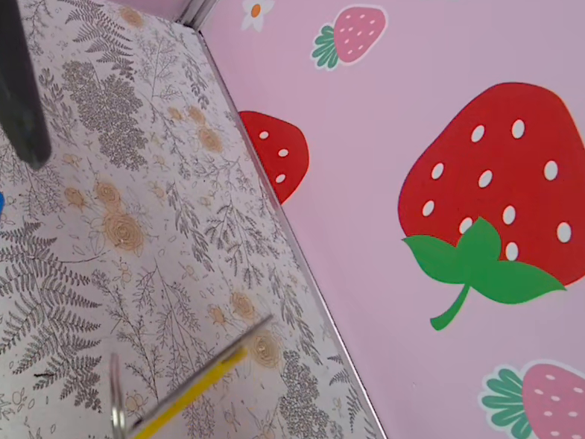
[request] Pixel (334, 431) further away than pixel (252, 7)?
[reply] No
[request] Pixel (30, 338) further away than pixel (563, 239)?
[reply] No
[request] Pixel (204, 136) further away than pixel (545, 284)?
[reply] Yes
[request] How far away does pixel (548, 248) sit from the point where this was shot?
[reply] 52.6 cm
